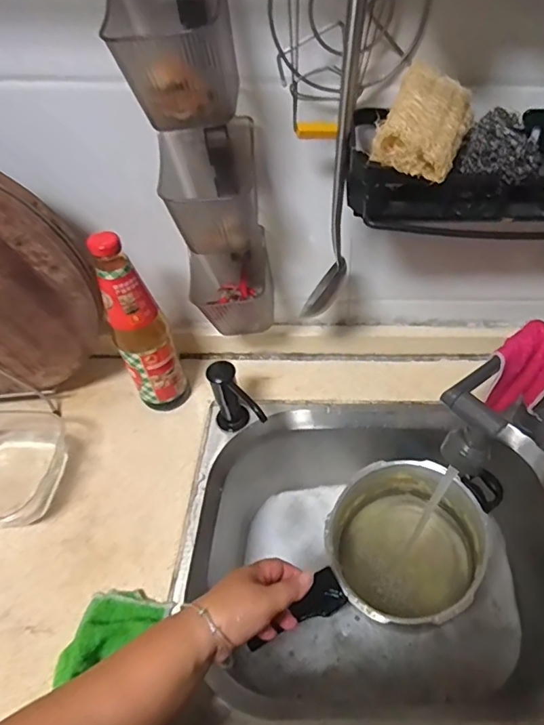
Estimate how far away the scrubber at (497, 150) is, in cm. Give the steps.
Edges: (455, 160), (541, 160)
Real size ≈ 7.7 cm
Size in pixels = 541 − 455 = 86 px
Focal length ≈ 500 px
Depth = focal length × real size ÷ size in pixels = 500 × 7.7 ÷ 86 = 44.8 cm
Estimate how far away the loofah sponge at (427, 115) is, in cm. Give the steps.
Edges: (445, 74), (401, 173)
Real size ≈ 10.0 cm
Size in pixels = √((445 − 401)² + (173 − 74)²) = 108 px
Depth = focal length × real size ÷ size in pixels = 500 × 10.0 ÷ 108 = 46.3 cm
